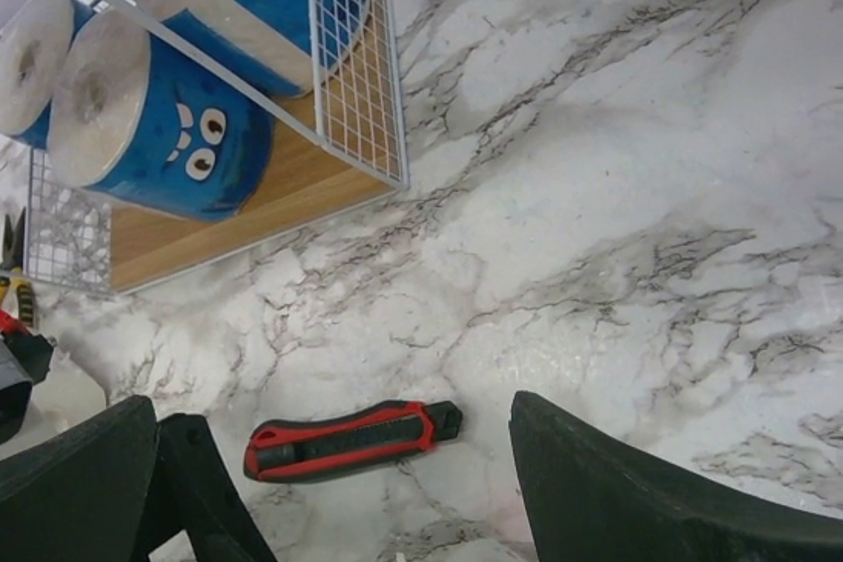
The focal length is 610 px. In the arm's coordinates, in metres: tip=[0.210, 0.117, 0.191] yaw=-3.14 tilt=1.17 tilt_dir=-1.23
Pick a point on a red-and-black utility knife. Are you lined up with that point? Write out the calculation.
Red-and-black utility knife: pixel (393, 430)
Going straight down, the gripper lands at: (571, 422)
Gap right in the image ~ -0.091 m
Gap up in the image ~ -0.003 m
Image right, in the arm's axes = (cos(yaw), sin(yaw)) = (cos(-3.14), sin(-3.14)) = (-1.000, -0.002)
Image up, in the arm's axes = (-sin(yaw), cos(yaw)) = (0.002, -1.000)
Move = gap right * image right + gap up * image up = -0.091 * (-1.000, -0.002) + (-0.003) * (0.002, -1.000) = (0.091, 0.003) m
New position = tip + move = (0.210, 0.117) + (0.091, 0.003) = (0.301, 0.120) m
Length of the move = sqrt(0.091**2 + 0.003**2) = 0.091 m
Lined up (within 0.02 m)? 0.091 >= 0.02, so no
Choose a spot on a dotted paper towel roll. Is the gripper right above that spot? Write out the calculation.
Dotted paper towel roll: pixel (237, 8)
Going straight down, the gripper lands at: (571, 422)
Gap right in the image ~ -0.127 m
Gap up in the image ~ 0.221 m
Image right, in the arm's axes = (cos(yaw), sin(yaw)) = (cos(-3.14), sin(-3.14)) = (-1.000, -0.002)
Image up, in the arm's axes = (-sin(yaw), cos(yaw)) = (0.002, -1.000)
Move = gap right * image right + gap up * image up = -0.127 * (-1.000, -0.002) + 0.221 * (0.002, -1.000) = (0.127, -0.221) m
New position = tip + move = (0.210, 0.117) + (0.127, -0.221) = (0.337, -0.104) m
Length of the move = sqrt(0.127**2 + (-0.221)**2) = 0.255 m
Lined up (within 0.02 m)? 0.255 >= 0.02, so no
